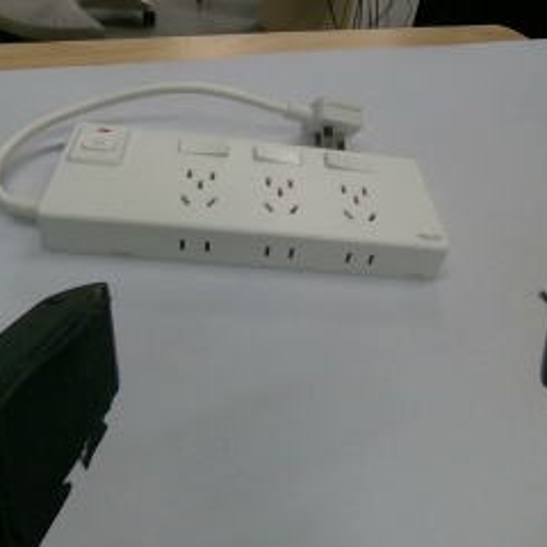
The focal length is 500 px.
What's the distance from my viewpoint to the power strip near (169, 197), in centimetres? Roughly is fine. approx. 26 centimetres
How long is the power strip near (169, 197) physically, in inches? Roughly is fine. approx. 8 inches
